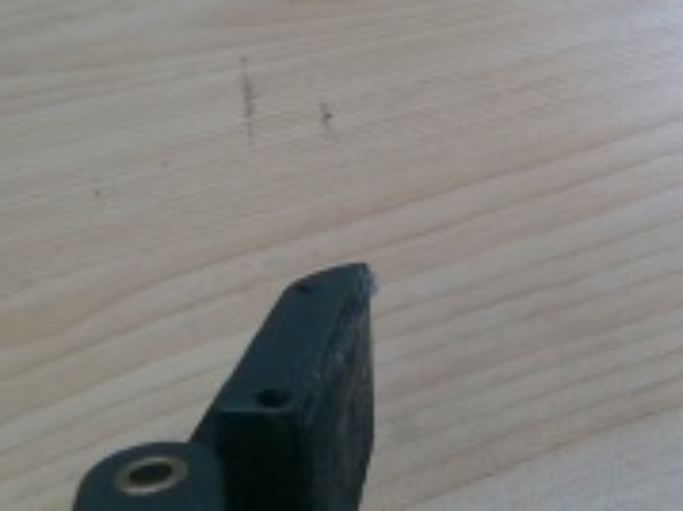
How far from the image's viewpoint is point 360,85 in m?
0.241

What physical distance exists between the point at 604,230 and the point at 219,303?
91 millimetres

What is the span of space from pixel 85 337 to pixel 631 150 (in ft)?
0.455

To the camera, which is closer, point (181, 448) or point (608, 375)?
point (181, 448)

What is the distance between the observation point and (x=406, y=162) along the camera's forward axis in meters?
0.216

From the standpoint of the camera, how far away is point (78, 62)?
27.7cm

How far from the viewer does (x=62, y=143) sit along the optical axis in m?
0.251

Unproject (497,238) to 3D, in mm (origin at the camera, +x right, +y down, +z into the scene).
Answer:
(37, -4, 192)

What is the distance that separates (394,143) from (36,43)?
138mm

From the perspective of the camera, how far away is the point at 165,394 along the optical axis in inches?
7.26

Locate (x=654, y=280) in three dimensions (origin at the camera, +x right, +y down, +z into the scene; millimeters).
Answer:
(69, 5, 175)

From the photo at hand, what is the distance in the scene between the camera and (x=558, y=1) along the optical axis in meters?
0.249

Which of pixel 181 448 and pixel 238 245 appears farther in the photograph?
pixel 238 245

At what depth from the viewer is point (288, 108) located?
24.1 cm

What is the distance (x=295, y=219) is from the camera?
0.211 metres

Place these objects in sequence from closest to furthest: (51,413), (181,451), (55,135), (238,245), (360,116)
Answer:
(181,451) → (51,413) → (238,245) → (360,116) → (55,135)

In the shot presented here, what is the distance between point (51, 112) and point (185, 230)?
0.244 ft

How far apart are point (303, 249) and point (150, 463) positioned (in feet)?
0.431

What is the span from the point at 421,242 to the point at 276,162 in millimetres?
52

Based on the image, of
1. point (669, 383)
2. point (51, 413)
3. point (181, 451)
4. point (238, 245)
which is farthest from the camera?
point (238, 245)

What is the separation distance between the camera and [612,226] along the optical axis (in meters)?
0.187

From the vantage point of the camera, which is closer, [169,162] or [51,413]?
[51,413]

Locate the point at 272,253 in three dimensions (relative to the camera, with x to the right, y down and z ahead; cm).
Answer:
(-1.6, 0.0, 20.5)
